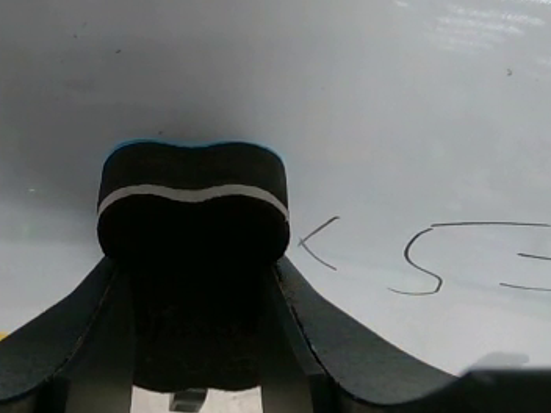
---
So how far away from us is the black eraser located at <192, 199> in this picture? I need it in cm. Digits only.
12.3
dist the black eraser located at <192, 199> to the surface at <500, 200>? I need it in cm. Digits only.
7.8
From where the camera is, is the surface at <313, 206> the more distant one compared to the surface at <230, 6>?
Yes
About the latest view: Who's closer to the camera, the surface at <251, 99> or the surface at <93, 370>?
surface at <93, 370>
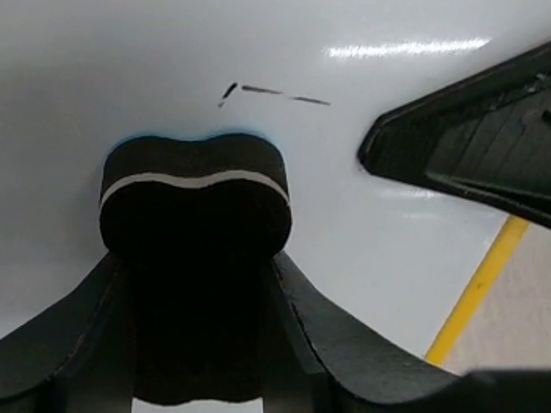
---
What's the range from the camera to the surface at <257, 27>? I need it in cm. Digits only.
11.5
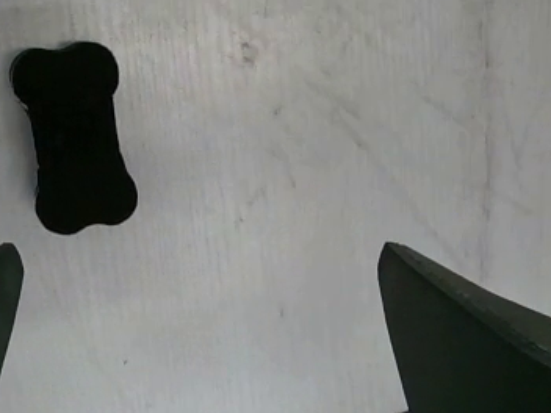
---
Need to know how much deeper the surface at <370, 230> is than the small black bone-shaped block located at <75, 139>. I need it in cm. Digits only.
9.0
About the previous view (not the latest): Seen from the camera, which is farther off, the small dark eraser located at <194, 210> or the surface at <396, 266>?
surface at <396, 266>
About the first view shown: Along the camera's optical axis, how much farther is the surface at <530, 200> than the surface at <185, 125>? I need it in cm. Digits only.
2.6
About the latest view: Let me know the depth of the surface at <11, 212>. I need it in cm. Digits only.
23.8
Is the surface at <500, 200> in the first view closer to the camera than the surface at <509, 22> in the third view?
Yes
